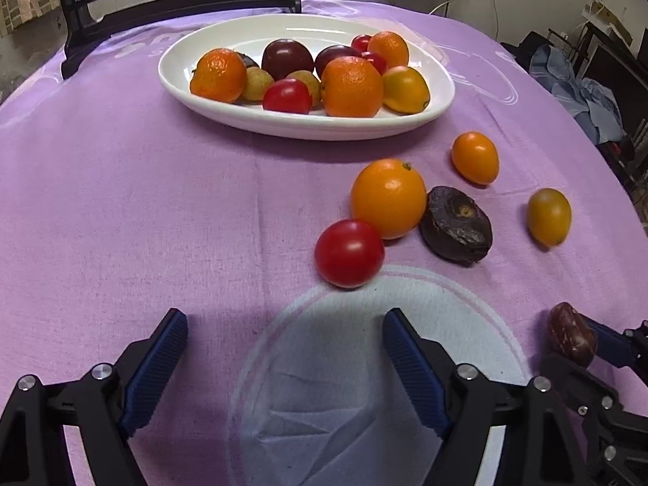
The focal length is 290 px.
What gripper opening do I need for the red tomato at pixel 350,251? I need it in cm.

about 3.0 cm

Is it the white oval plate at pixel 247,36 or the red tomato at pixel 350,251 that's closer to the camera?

the red tomato

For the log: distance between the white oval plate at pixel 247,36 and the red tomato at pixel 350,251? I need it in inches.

about 11.2 in

